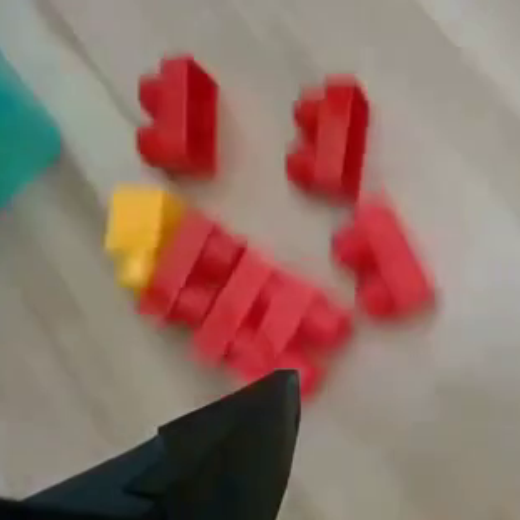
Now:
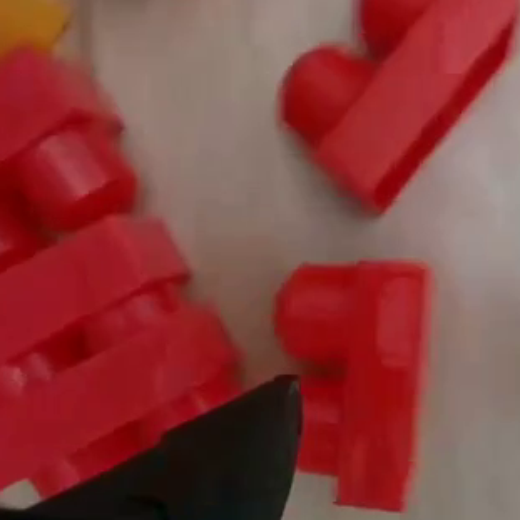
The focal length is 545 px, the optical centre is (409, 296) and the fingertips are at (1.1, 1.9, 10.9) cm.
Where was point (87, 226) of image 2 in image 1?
[235, 269]
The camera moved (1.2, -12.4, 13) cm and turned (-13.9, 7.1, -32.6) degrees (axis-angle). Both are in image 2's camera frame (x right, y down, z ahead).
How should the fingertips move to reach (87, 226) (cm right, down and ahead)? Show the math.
In image 1: (235, 269)
Lens distortion: small
Corrected for the turn = (235, 269) rotated by (13.9, -7.1, 32.6) degrees = (233, 12)
Parallax in y = 12 - 226 = -214 px
Pixels from centre = 12 - 296 = -284 px
Depth = (focal length * move down - pixels from centre * move ahead) / parallax = (545 * (-12.4) - (-284) * 13) / (-214) = (-6758 - (-3692)) / (-214) = -3066 / (-214) = 14.3 cm
Right of the camera = (x - centre x) * depth / focal length = (87 - 409) * 14.3 / 545 = -8.4 cm
Down from the camera = (y - centre y) * depth / focal length = (226 - 296) * 14.3 / 545 = -1.8 cm
From the fingertips = (right, down, depth) - fingertips = (-8.4, -1.8, 14.3) - (1.1, 1.9, 10.9) = (-9.5, -3.7, 3.4) cm
Would the fingertips close on that exact spot? no
